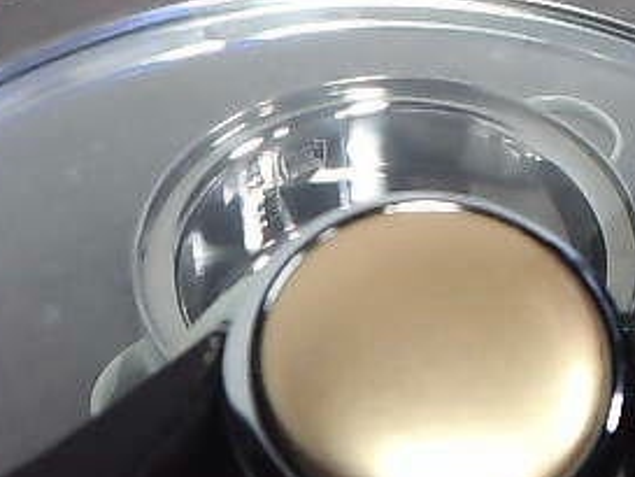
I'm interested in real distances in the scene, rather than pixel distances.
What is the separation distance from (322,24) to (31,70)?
0.053 meters

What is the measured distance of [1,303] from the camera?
602 mm

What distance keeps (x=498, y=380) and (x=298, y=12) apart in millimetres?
113

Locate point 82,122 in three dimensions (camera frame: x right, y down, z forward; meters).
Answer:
(-0.043, -0.022, 0.201)

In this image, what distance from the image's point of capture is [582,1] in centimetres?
82.7

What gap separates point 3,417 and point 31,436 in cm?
6.8

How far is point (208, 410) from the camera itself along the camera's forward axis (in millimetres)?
111

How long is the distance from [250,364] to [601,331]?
0.036m

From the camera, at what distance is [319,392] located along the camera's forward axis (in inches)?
4.09

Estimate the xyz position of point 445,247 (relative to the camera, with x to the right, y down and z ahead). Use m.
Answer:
(0.014, 0.001, 0.113)

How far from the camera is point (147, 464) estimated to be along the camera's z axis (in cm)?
9.8

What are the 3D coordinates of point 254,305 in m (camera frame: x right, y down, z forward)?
(-0.006, 0.007, 0.110)

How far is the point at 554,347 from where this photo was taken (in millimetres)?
106

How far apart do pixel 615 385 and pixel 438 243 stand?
0.024m

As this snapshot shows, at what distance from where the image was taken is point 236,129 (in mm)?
203

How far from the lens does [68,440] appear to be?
10.3 centimetres

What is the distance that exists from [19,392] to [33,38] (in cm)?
35.5

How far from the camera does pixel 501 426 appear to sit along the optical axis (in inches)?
3.97
